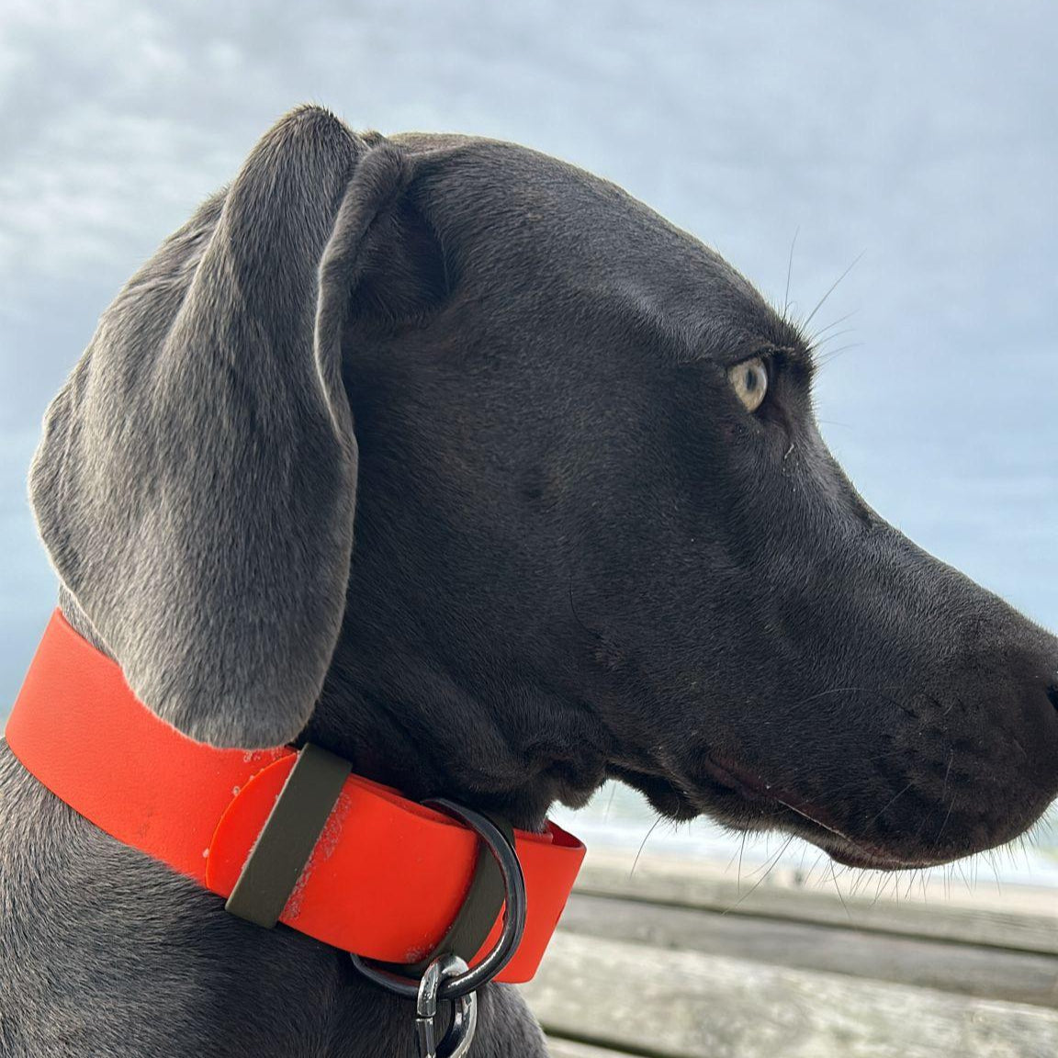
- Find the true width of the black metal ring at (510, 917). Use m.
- roughly 0.042 m
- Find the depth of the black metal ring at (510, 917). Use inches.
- roughly 15.1 in
